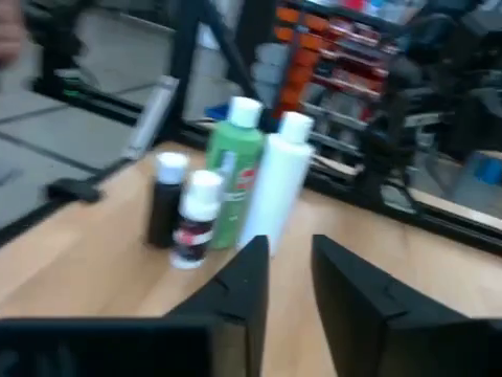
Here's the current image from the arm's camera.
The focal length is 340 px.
From the end effector fingertips to the white bottle at (288, 150) it is 22.6 cm.
Only counting the approach direction, the green bottle at (236, 139) is forward of the fingertip plane by 21.8 cm.
The left-right offset of the green bottle at (236, 139) with respect to the end effector is 2.8 cm left.
